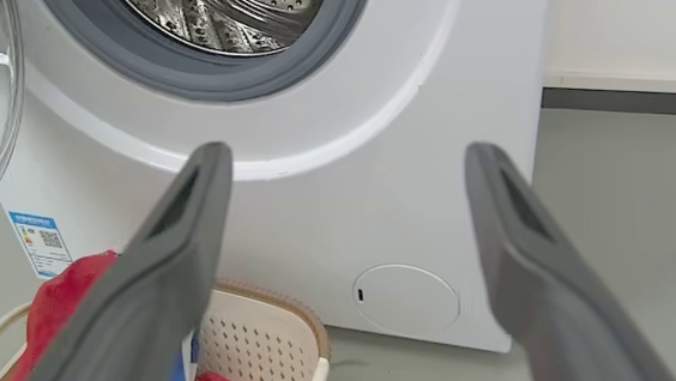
What's the distance to pixel column 162, row 72 from the camera position? Answer in inches. Return JSON. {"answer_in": 22.3}
In this picture, how far from the camera is pixel column 651, row 42? Answer in inches. Return JSON. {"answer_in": 38.7}
Report the depth value at pixel column 370, row 304. Answer in inches. Return JSON. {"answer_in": 26.1}
Guess how far pixel column 386, row 248 is from the lens. Answer in inches. Return JSON. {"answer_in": 23.8}
Report the depth value at pixel column 145, row 135. Answer in inches. Return JSON. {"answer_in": 24.2}
